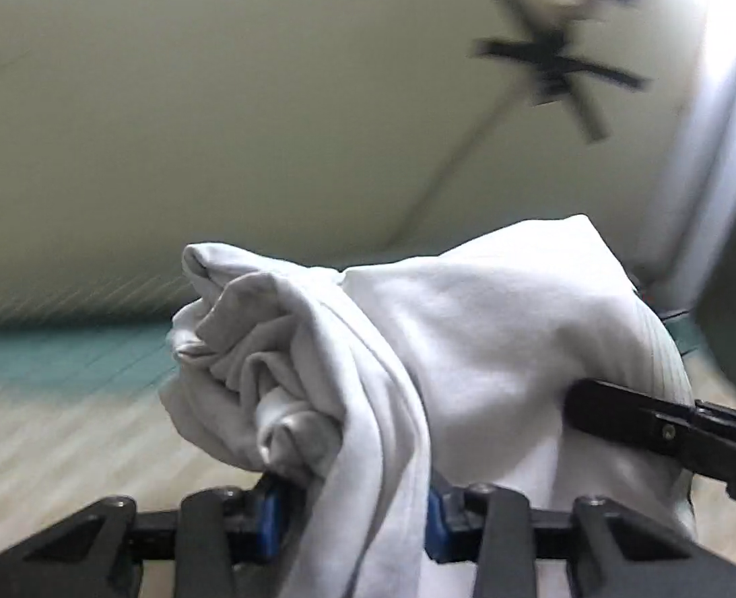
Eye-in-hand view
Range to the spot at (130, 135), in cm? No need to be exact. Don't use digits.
Forty centimetres.

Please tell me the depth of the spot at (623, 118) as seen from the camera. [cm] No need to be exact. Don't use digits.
Fifty-nine centimetres.

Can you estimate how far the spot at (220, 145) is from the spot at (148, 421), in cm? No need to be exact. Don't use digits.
Twenty-six centimetres.

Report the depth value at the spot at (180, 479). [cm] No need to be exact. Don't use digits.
Twenty-five centimetres.

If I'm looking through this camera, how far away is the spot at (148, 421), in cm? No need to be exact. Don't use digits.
Twenty-nine centimetres.

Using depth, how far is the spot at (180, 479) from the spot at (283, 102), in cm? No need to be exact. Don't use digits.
Thirty-three centimetres.

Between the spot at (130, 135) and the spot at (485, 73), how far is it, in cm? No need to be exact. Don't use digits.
Thirty-five centimetres.

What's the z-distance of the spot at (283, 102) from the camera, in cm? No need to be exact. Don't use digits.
Forty-three centimetres.

